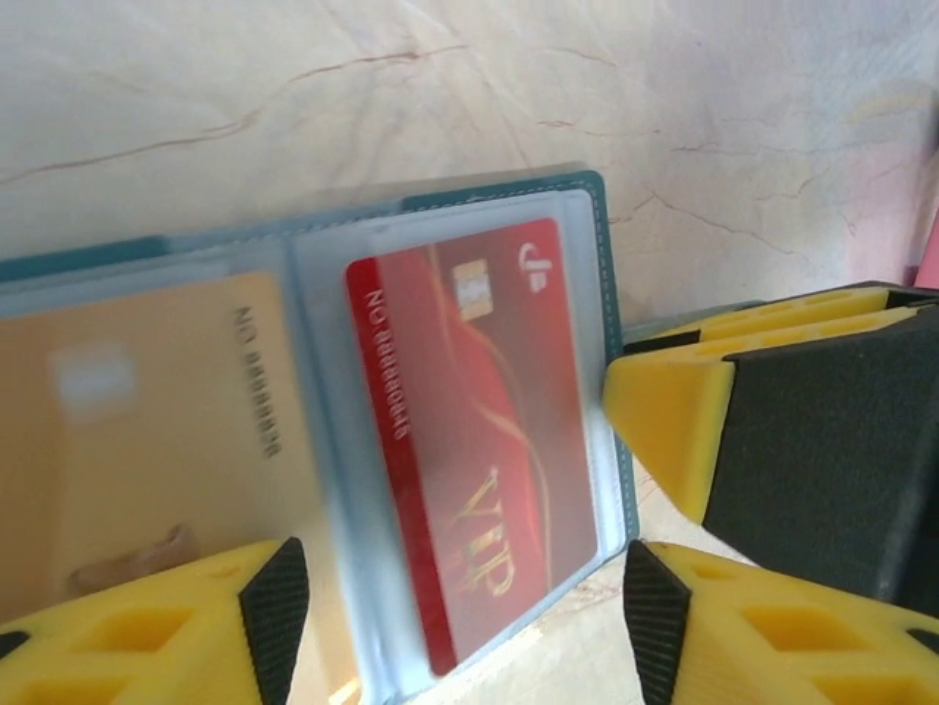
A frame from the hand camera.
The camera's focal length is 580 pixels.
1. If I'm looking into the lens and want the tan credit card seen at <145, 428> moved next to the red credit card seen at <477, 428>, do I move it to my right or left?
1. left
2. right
1
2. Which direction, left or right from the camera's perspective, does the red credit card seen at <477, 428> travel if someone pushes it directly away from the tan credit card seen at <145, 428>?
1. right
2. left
1
